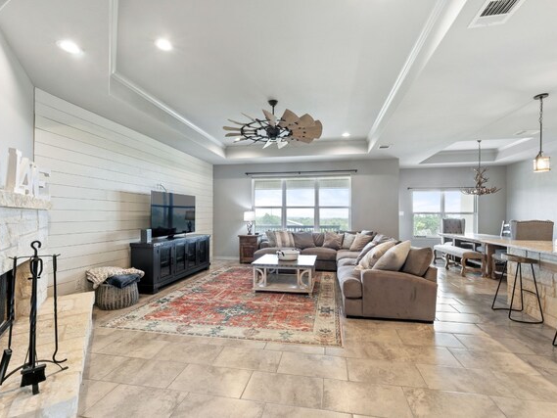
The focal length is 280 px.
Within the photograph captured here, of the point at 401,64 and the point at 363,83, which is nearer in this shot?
the point at 401,64

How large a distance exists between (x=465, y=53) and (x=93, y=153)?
14.5 ft

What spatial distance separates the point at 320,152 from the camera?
21.1 feet

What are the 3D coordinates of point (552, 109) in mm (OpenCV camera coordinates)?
(3460, -1261, 3431)

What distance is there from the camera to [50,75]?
2890mm

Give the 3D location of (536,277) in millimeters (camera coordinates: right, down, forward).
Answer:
(3111, 823, 3278)

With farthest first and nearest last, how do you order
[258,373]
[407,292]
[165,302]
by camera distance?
[165,302] > [407,292] > [258,373]

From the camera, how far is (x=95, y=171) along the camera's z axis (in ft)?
12.9

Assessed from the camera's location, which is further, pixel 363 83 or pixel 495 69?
pixel 363 83

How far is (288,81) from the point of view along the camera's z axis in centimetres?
351

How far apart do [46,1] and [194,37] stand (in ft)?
3.52

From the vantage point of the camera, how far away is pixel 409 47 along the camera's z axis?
8.75 ft

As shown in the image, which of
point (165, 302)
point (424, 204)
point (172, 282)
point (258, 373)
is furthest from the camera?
point (424, 204)

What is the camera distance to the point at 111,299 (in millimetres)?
3553

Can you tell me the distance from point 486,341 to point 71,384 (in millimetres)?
3372

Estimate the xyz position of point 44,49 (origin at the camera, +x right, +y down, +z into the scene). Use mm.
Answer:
(-1999, -1367, 2448)

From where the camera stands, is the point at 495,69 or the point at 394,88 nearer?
the point at 495,69

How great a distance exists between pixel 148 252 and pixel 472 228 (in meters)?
8.32

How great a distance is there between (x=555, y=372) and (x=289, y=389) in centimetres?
210

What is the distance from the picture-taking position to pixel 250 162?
285 inches

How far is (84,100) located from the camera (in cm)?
346

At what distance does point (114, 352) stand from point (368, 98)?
13.8 feet

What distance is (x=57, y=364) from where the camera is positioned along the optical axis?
5.81 feet
